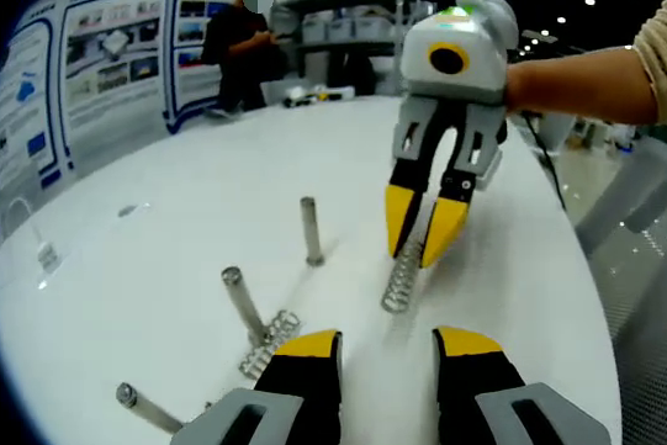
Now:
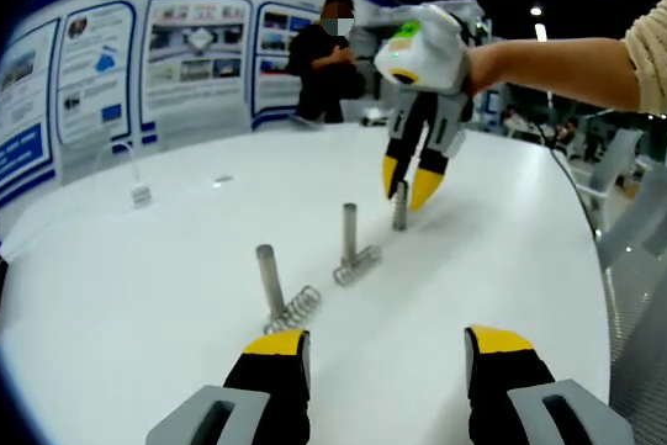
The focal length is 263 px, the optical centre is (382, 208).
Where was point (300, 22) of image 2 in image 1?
[217, 7]
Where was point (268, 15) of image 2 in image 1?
[184, 4]
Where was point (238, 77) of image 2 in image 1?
[156, 75]
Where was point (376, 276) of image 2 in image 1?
hidden
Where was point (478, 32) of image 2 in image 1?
out of view
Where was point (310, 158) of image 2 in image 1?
[221, 160]
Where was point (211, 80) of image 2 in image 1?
[129, 85]
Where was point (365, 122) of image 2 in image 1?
[288, 103]
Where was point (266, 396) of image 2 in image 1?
on the gripper
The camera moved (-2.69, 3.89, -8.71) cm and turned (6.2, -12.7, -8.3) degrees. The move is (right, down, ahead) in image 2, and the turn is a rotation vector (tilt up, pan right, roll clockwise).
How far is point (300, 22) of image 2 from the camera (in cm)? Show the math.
In image 1: (217, 7)
Lens distortion: too large to triangulate
Estimated depth: about 192.8 cm
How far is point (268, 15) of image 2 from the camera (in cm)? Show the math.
In image 1: (184, 4)
Lens distortion: too large to triangulate
Estimated depth: about 164.8 cm
